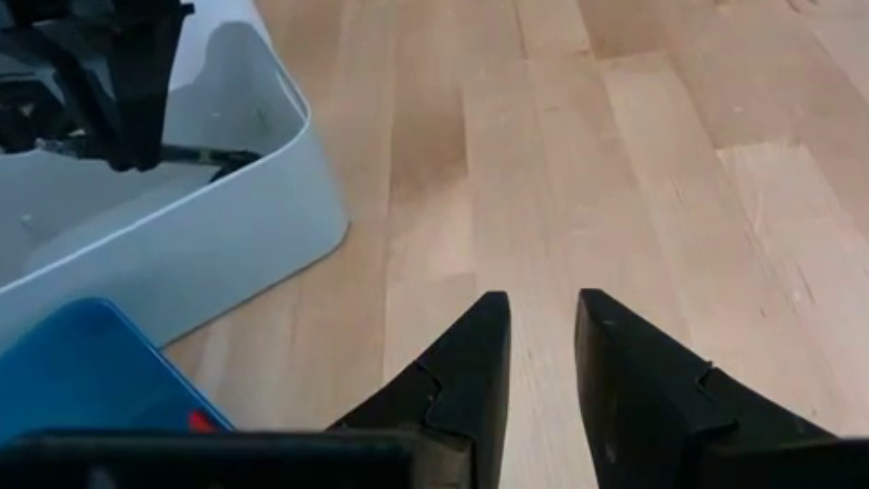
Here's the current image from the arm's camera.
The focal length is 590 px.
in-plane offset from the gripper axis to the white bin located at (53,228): left 279 millimetres, then down 76 millimetres
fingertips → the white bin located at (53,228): 374 millimetres
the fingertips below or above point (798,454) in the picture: above
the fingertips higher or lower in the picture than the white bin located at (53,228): lower
